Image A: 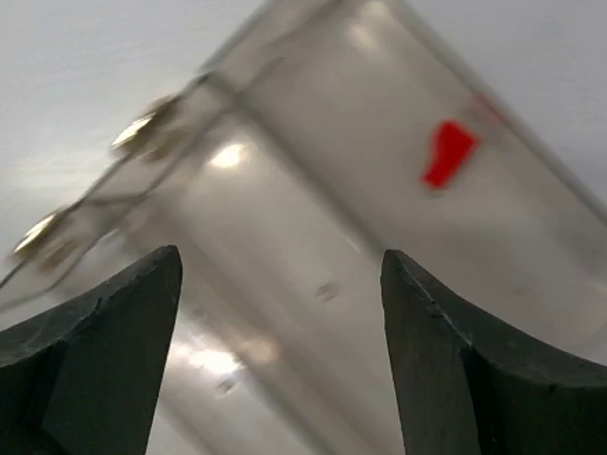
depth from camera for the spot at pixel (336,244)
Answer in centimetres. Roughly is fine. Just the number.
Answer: 29
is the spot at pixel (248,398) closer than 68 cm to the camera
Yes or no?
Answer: yes
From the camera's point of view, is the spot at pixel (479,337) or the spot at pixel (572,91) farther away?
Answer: spot at pixel (572,91)
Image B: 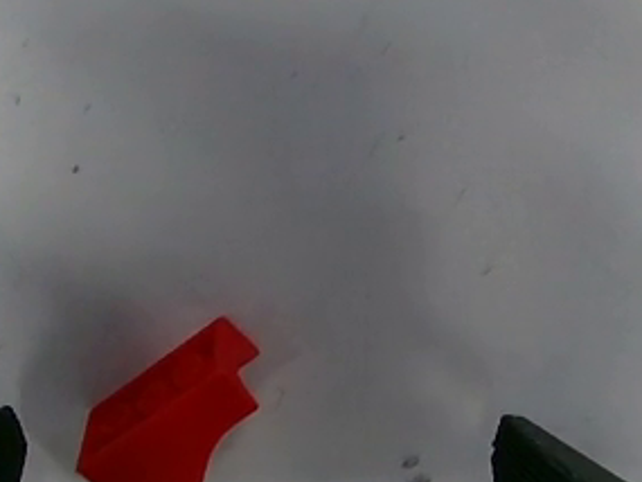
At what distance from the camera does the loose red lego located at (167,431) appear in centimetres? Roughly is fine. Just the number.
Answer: 14
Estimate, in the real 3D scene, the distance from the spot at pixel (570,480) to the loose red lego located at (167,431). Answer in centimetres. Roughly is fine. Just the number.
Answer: 6
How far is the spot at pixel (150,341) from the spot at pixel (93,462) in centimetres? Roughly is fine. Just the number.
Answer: 2
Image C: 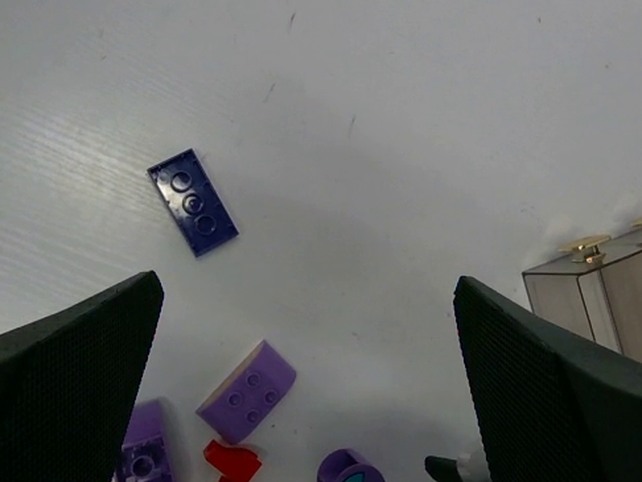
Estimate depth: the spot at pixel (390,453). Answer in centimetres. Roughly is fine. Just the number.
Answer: 37
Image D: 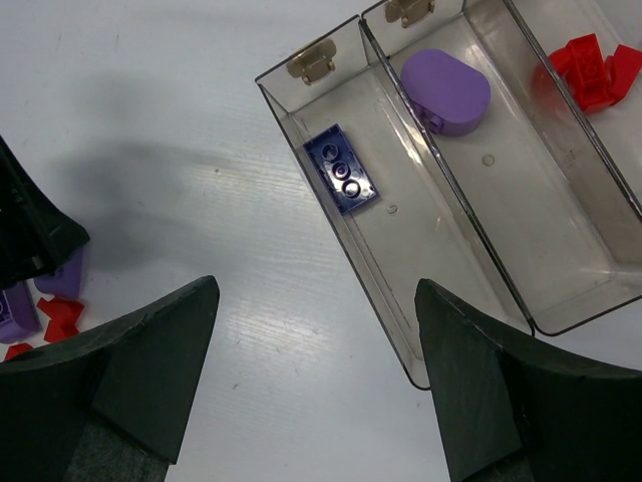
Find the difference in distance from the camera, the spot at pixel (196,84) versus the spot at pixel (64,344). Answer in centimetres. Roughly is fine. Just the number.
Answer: 25
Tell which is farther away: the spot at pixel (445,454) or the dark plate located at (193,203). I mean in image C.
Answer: spot at pixel (445,454)
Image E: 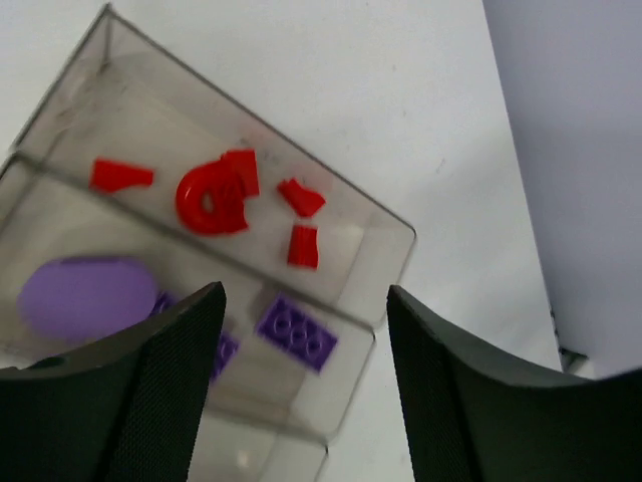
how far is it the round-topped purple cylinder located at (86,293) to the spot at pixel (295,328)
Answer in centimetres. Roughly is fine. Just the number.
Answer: 13
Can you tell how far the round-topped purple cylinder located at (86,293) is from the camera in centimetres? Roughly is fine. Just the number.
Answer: 19
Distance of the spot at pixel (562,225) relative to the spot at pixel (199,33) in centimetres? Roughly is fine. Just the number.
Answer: 45
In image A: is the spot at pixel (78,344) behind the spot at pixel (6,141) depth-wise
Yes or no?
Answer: no
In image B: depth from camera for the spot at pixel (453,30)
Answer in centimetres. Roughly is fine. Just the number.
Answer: 12
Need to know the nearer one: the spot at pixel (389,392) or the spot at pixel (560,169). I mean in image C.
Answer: spot at pixel (389,392)
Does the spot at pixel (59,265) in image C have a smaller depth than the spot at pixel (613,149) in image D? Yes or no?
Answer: no
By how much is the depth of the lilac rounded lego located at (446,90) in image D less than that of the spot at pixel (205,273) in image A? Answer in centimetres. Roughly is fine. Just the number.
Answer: 4
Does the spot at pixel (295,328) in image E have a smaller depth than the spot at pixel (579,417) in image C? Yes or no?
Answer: no
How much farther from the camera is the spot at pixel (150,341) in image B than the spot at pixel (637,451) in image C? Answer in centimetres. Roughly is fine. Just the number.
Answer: 8
